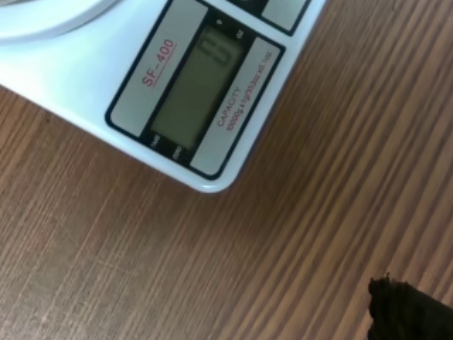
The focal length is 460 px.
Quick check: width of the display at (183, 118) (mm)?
20 mm.
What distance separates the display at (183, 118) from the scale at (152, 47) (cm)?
3.3 cm.
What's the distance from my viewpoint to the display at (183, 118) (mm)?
198 mm.
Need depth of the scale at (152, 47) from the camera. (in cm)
19.7 cm.
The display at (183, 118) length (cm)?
5.1 cm.
